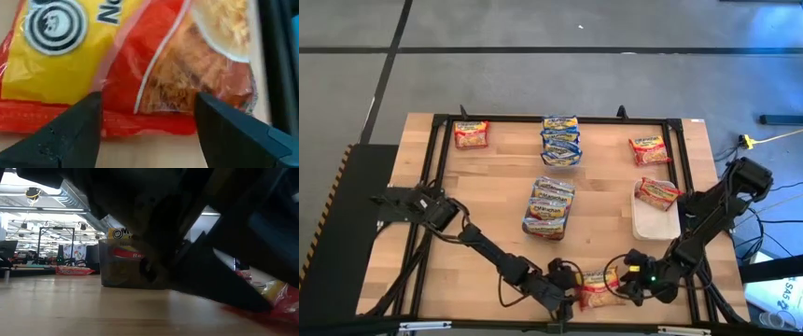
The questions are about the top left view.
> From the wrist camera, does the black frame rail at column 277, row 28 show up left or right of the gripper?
right
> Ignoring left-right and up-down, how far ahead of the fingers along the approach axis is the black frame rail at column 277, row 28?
87 mm
